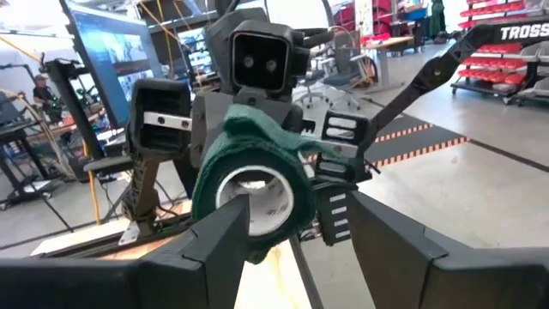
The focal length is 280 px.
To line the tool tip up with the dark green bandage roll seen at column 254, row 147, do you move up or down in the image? Up.
